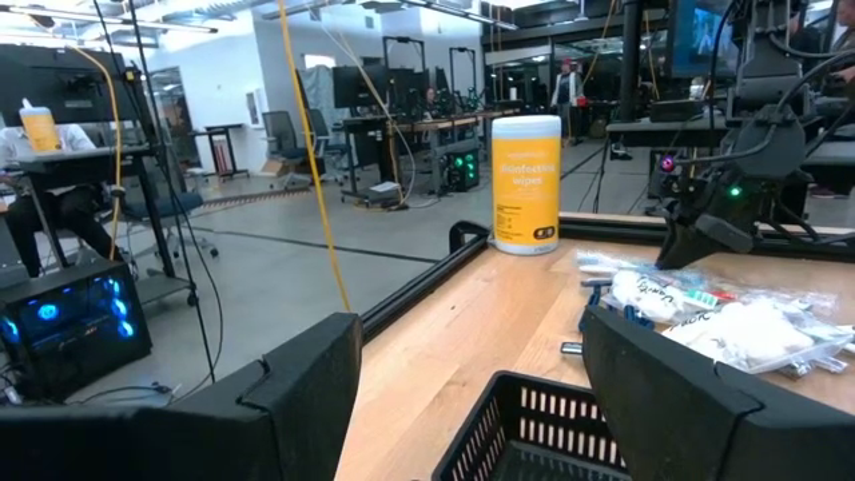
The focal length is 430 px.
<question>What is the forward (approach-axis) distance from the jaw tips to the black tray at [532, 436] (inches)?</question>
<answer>5.9in</answer>
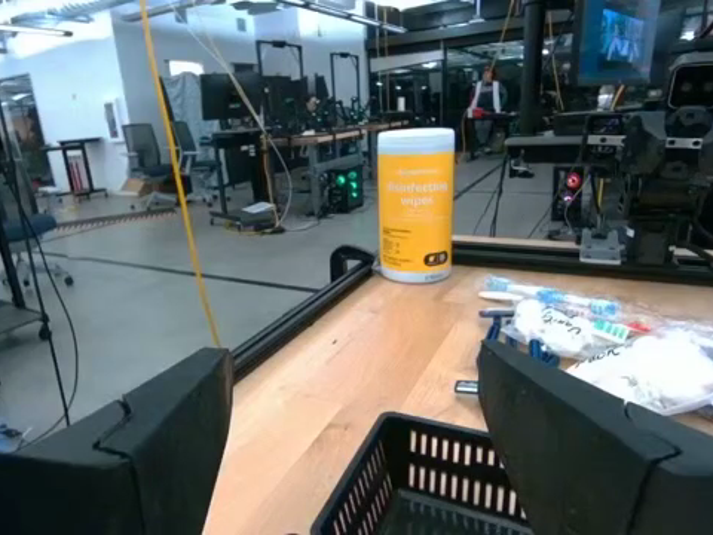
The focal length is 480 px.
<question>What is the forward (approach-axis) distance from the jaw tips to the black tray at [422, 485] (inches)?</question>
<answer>5.9in</answer>
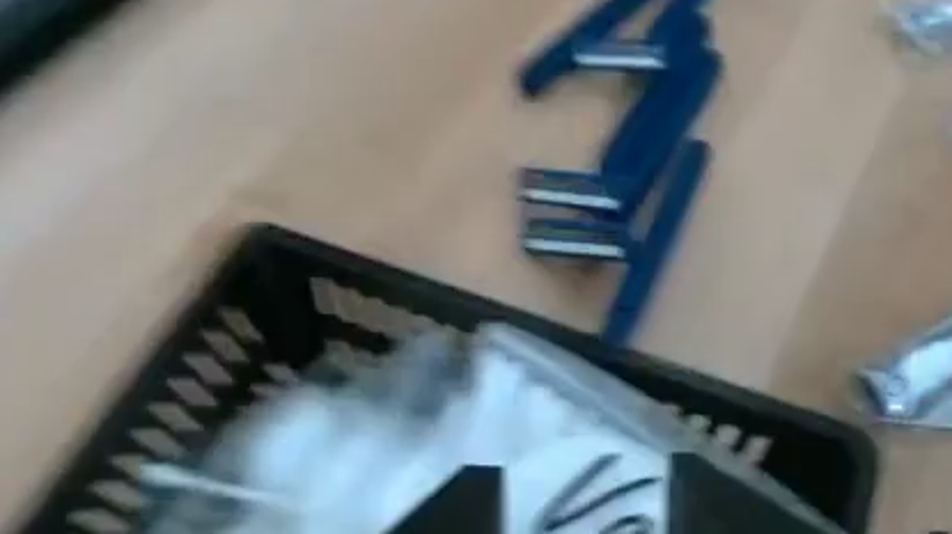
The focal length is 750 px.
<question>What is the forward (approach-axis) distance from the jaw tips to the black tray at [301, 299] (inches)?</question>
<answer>3.0in</answer>
